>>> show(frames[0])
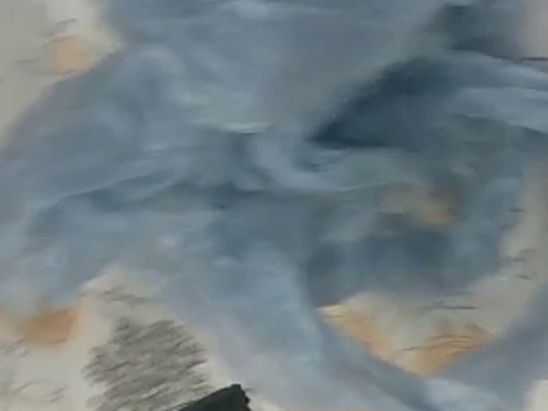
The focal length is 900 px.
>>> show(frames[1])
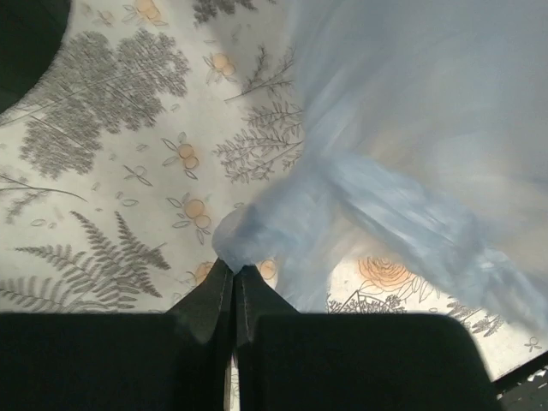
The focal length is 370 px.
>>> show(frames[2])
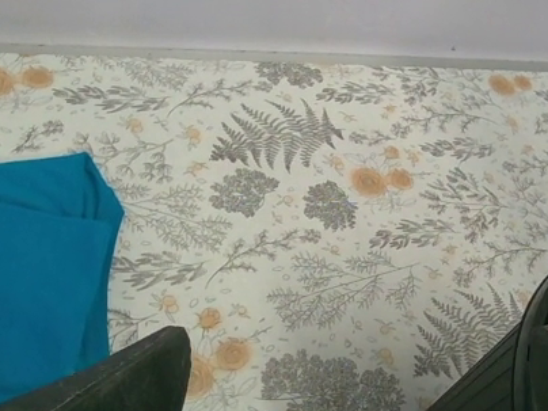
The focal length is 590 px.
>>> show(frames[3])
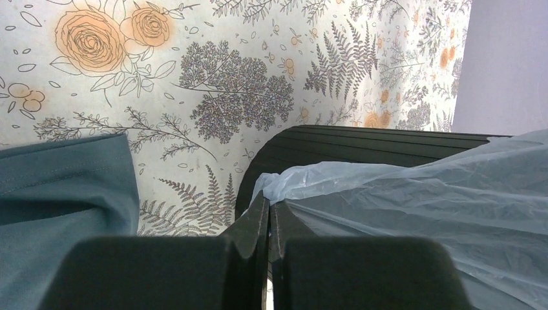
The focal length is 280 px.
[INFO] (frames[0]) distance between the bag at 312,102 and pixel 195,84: 2.2 cm
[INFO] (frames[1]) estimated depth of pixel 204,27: 23.0 cm
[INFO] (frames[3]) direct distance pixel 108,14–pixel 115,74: 3.9 cm
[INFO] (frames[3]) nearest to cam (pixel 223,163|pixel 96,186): Pixel 96,186
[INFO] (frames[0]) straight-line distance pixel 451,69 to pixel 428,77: 0.8 cm
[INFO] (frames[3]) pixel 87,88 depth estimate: 18.4 cm
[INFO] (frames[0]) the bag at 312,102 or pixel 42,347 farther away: Pixel 42,347
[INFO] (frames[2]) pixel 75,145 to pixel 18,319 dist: 19.1 cm
